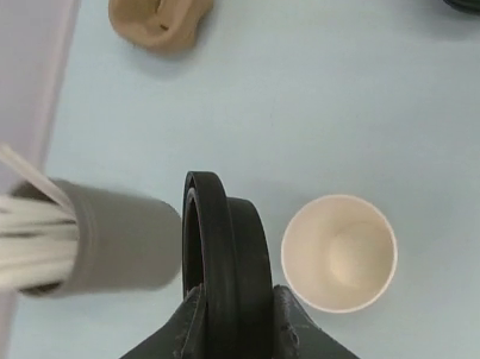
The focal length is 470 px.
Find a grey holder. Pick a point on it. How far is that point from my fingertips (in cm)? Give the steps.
Where the fingertips would meet: at (240, 295), depth ≈ 14.9 cm
Grey holder: at (129, 233), depth ≈ 42.7 cm
Forward = object depth - fingertip depth = 42.7 - 14.9 = 27.8 cm
Right of the fingertips ≈ -10.5 cm
Down from the fingertips ≈ -2.4 cm
Distance = √(forward² + right² + down²) = √(27.8² + (-10.5)² + (-2.4)²) = 29.8 cm
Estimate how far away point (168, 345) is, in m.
0.096
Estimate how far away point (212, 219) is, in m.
0.145
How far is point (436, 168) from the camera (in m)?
0.400
